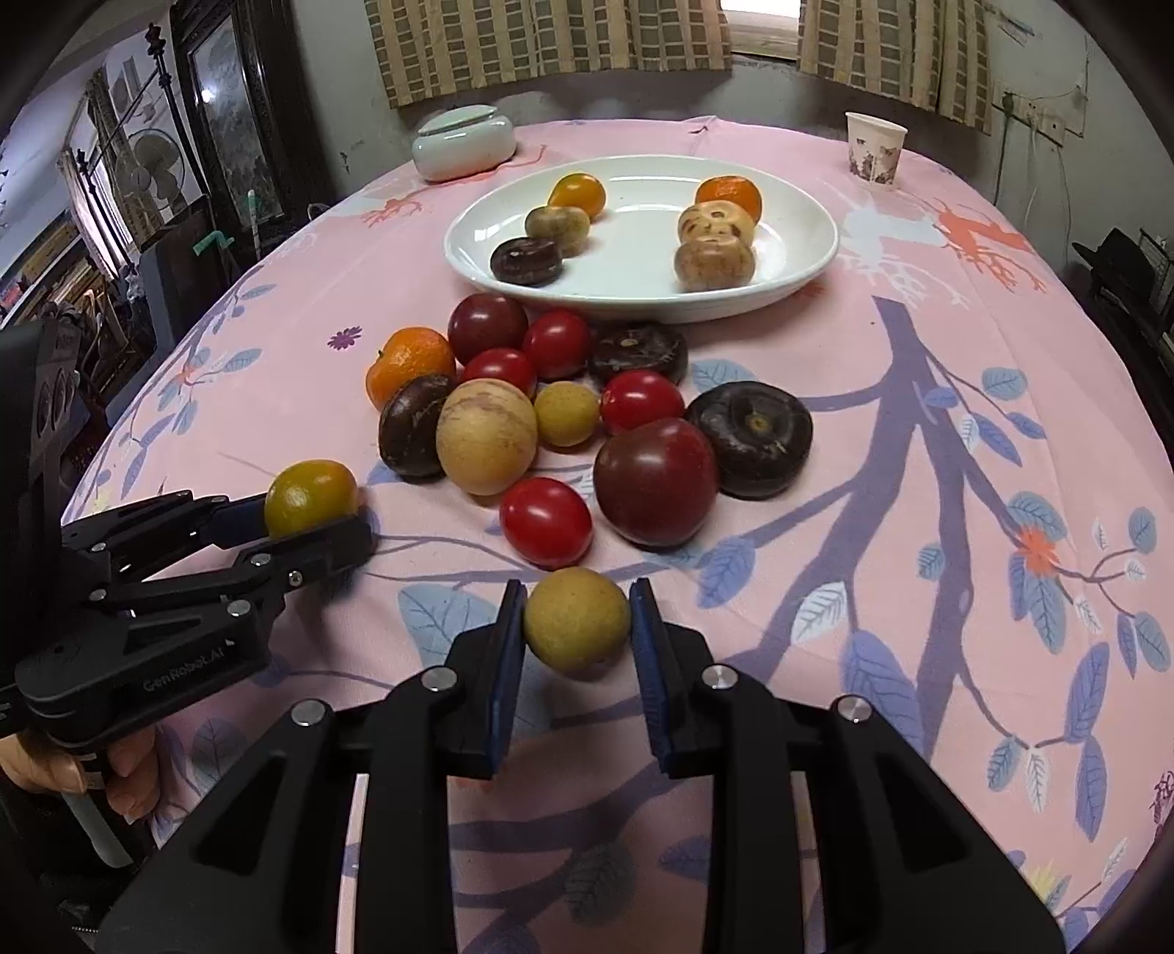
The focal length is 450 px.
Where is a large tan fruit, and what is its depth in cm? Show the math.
Position in the image: (486, 437)
Opposite edges: (487, 378), (487, 497)
Size in the image = 497 - 378 = 119 px
Actual size ≈ 4.2 cm
Distance = focal length × actual size / size in the image = 450 × 4.2 / 119 = 15.9 cm
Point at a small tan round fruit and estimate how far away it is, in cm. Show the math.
Position in the image: (577, 618)
Opposite edges: (539, 659), (614, 584)
Size in the image = √((614 - 539)² + (659 - 584)²) = 106 px
Actual size ≈ 2.8 cm
Distance = focal length × actual size / size in the image = 450 × 2.8 / 106 = 11.9 cm
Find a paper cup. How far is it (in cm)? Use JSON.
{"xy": [874, 149], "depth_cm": 30.0}
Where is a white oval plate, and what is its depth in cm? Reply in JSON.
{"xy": [800, 250], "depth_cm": 23.5}
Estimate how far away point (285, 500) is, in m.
0.143
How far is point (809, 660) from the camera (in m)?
0.118
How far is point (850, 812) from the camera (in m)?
0.045
